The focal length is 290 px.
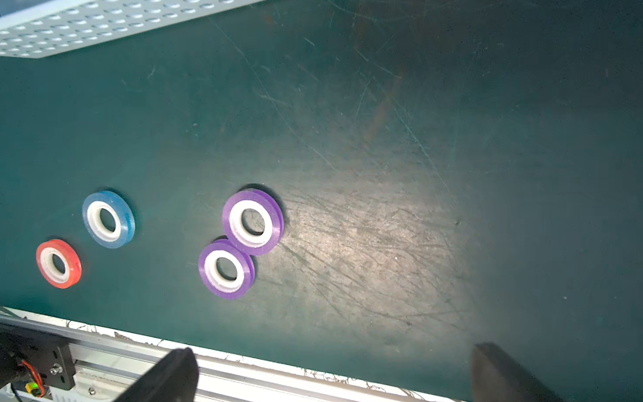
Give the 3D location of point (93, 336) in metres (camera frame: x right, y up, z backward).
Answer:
(-0.269, -0.150, -0.350)

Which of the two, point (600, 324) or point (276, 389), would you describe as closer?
point (600, 324)

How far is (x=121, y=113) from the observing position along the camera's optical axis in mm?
264

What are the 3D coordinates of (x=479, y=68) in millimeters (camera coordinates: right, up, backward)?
(102, 79, -187)

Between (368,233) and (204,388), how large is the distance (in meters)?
0.253

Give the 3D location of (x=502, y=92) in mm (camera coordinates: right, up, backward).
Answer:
(116, 65, -187)

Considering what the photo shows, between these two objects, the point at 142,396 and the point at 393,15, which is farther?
the point at 393,15

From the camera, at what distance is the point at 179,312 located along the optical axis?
0.305 m

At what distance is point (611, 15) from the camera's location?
0.541ft

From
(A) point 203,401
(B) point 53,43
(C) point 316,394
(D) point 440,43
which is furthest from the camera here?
(A) point 203,401

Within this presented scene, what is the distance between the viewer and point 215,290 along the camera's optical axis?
27.5 centimetres

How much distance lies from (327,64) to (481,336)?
0.745 feet

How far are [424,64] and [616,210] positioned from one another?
152mm

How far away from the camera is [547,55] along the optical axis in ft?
0.581

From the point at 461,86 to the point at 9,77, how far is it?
1.309 feet

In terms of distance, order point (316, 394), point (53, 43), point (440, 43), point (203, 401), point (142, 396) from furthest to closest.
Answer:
point (203, 401) → point (316, 394) → point (53, 43) → point (440, 43) → point (142, 396)

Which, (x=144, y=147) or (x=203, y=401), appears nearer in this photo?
(x=144, y=147)

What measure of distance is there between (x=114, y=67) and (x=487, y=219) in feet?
1.048

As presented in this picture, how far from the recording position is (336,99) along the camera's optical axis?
0.215 metres

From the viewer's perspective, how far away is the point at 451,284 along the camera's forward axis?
0.740ft

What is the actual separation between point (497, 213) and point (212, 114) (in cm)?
22.8

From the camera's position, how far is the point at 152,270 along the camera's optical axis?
0.300 meters

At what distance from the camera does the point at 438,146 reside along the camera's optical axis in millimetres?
205
